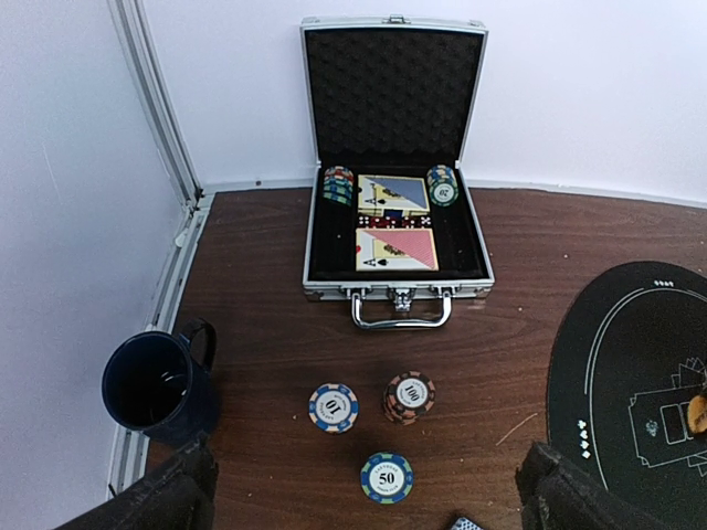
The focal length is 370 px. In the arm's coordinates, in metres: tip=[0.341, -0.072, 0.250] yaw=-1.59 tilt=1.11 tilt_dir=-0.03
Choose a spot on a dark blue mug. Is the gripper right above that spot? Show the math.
Dark blue mug: pixel (160, 394)
Going straight down, the gripper lands at: (363, 511)
Offset right in the picture ≈ -0.207 m
Offset up in the picture ≈ 0.094 m
Picture right, in the arm's axes = (cos(yaw), sin(yaw)) = (cos(-1.59), sin(-1.59)) = (-0.019, -1.000)
Picture up, in the arm's axes = (-sin(yaw), cos(yaw)) = (1.000, -0.019)
Move = offset right × picture right + offset up × picture up = -0.207 × (-0.019, -1.000) + 0.094 × (1.000, -0.019) = (0.098, 0.205) m
Goal = tip + move = (0.341, -0.072) + (0.098, 0.205) = (0.439, 0.133) m
Length of the move = √(0.098² + 0.205²) = 0.227 m
Lined up (within 0.02 m)? 0.227 ≥ 0.02, so no
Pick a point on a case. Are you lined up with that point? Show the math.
Case: pixel (391, 80)
Going straight down, the gripper lands at: (363, 511)
Offset right in the picture ≈ 0.030 m
Offset up in the picture ≈ 0.409 m
Picture right, in the arm's axes = (cos(yaw), sin(yaw)) = (cos(-1.59), sin(-1.59)) = (-0.019, -1.000)
Picture up, in the arm's axes = (-sin(yaw), cos(yaw)) = (1.000, -0.019)
Move = offset right × picture right + offset up × picture up = 0.030 × (-0.019, -1.000) + 0.409 × (1.000, -0.019) = (0.408, -0.038) m
Goal = tip + move = (0.341, -0.072) + (0.408, -0.038) = (0.749, -0.110) m
Length of the move = √(0.408² + (-0.038)²) = 0.410 m
Lined up (within 0.02 m)? 0.410 ≥ 0.02, so no
